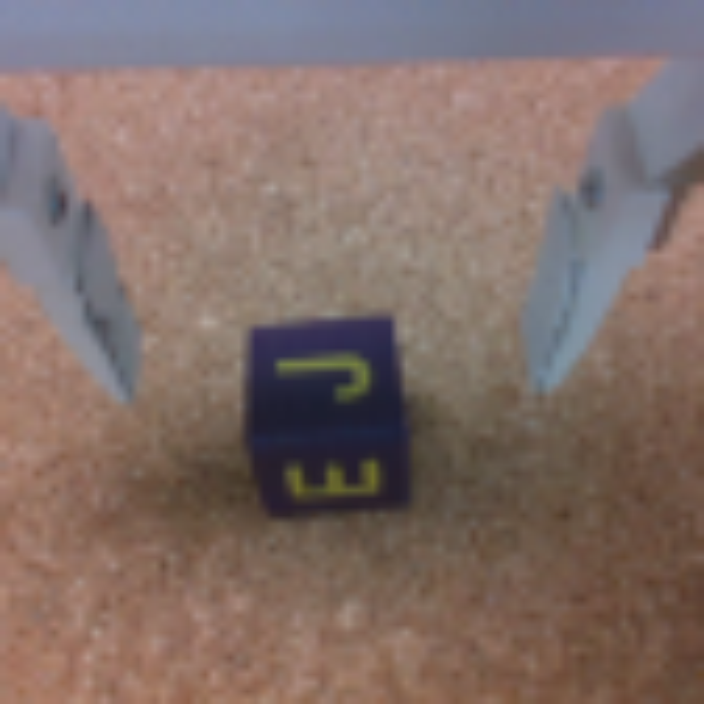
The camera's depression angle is 51°.
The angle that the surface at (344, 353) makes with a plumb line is 88°.
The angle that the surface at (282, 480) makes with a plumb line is 2°.
